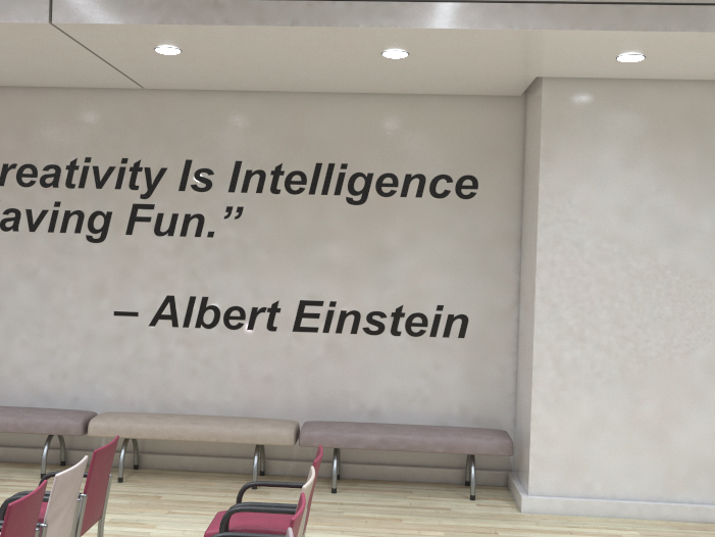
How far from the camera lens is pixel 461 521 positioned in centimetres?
704

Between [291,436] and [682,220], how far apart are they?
12.1ft

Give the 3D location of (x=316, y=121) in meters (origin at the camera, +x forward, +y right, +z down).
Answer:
(8.27, -0.37, -1.34)

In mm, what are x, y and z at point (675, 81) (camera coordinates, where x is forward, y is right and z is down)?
(7316, 2538, -1495)

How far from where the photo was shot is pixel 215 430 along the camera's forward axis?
7.75m

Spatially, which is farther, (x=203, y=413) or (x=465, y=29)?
(x=203, y=413)

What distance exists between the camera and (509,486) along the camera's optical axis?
8057 mm

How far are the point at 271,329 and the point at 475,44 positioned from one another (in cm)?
334

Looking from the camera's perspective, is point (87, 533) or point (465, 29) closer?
point (465, 29)

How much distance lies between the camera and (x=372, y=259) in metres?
8.26

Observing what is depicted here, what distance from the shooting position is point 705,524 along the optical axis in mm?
7240

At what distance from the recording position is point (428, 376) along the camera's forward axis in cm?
826

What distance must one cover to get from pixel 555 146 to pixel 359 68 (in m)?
1.70

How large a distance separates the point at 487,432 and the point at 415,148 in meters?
2.60

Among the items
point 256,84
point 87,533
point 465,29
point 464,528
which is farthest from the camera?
point 256,84

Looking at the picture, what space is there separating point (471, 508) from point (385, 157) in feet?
10.4

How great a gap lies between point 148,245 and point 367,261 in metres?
2.04

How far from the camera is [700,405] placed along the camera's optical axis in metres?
7.34

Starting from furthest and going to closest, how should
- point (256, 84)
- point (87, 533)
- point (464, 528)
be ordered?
point (256, 84) → point (464, 528) → point (87, 533)

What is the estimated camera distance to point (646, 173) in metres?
7.33

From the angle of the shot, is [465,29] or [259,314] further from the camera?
[259,314]

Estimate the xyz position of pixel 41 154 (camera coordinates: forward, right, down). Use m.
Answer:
(8.36, -2.96, -1.06)

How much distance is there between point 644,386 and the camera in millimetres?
7354
